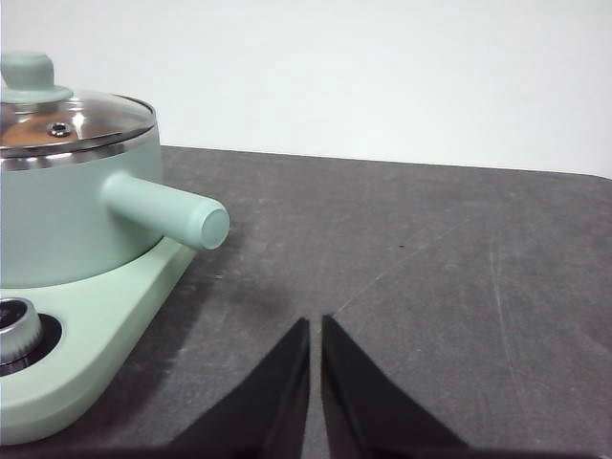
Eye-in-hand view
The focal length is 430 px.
The depth of the point at [325, 185] is 24.3 in.
When the point at [271, 74] and the steamer at [57, 215] are compared by camera distance, the farther is the point at [271, 74].
The photo places the point at [125, 110] at a depth of 12.2 in.
